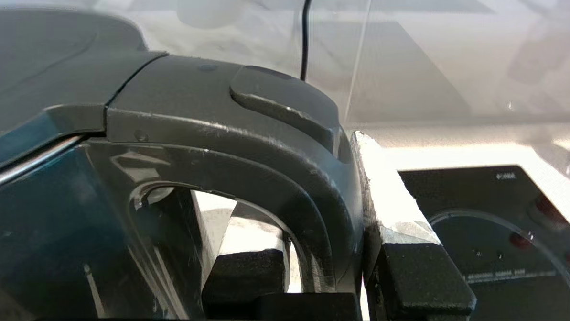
Which of the point at <436, 109> and the point at <185, 13> is the camera farther from? Tell me briefly.
The farther one is the point at <436, 109>.
Which of the point at <275, 24> and the point at <563, 161> is the camera farther from? Tell me briefly.
The farther one is the point at <563, 161>.
Which of the point at <414, 276> and the point at <532, 276> is the camera farther from? Tell me briefly.
The farther one is the point at <532, 276>.
Tell me the distance from the viewpoint to the point at <435, 151>. Tell me briefly.
I'd estimate 20.4 in.
Estimate the real-world distance between the point at <563, 161> and the point at <414, 276>. Tell me briefly.
I'd say 24.6 in.
From the point at <275, 24>, how far is the point at <435, 151>? Tell me briefly.
Approximately 13.3 in.
